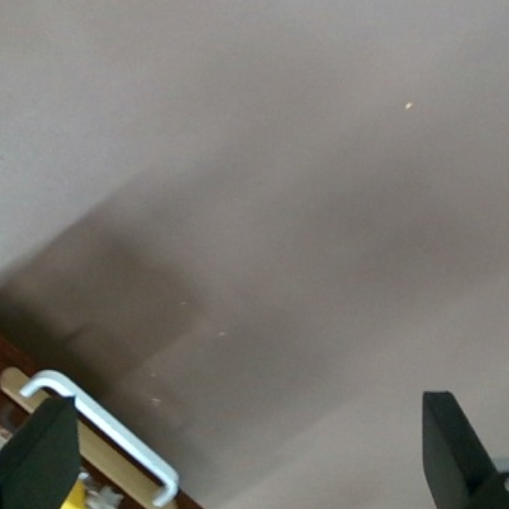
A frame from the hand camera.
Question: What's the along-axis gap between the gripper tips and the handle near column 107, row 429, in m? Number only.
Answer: 0.325

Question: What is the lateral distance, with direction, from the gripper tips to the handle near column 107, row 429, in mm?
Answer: 145 left

